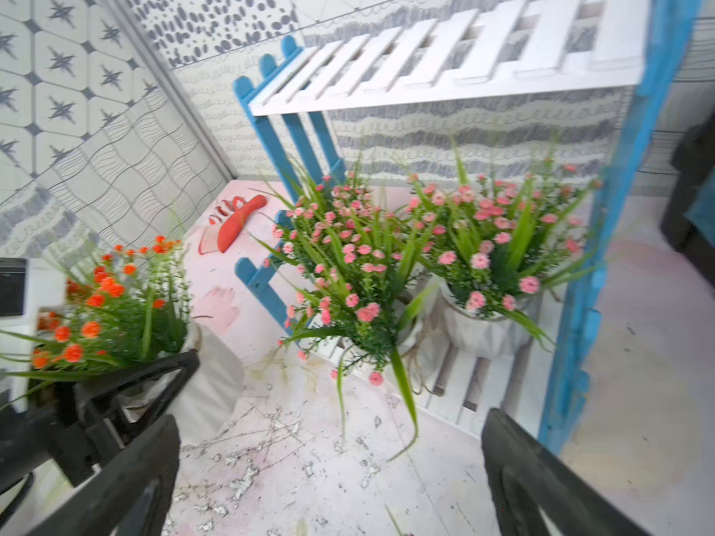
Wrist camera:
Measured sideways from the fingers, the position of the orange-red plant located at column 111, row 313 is 6.0 inches left.
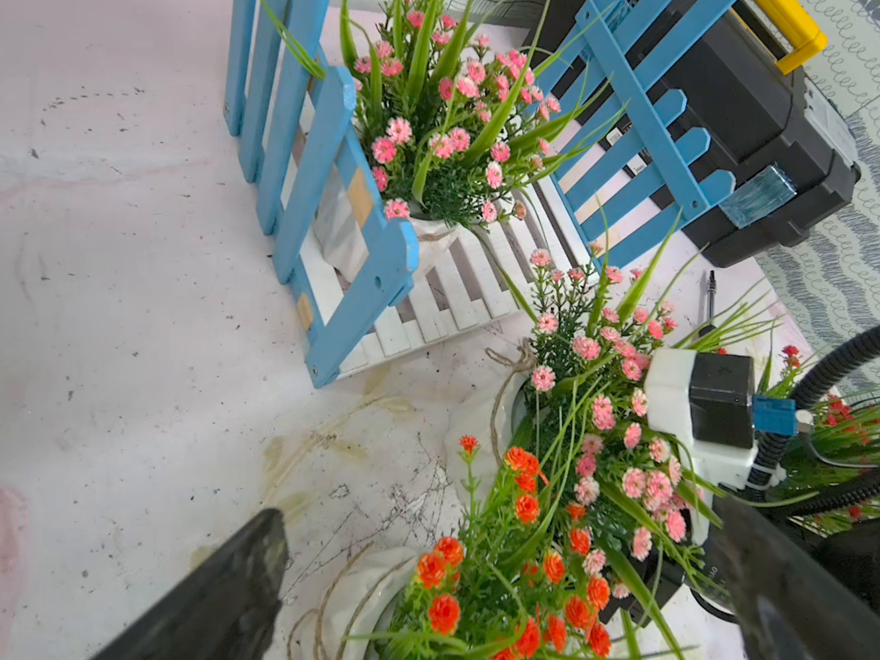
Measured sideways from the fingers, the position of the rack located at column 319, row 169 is 3.6 inches left.
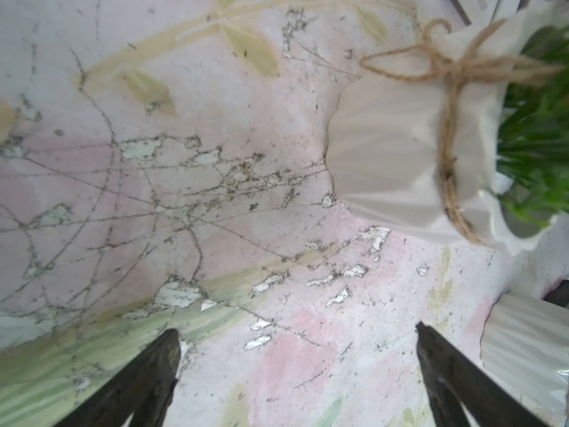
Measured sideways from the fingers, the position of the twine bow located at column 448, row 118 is 1.9 inches right.
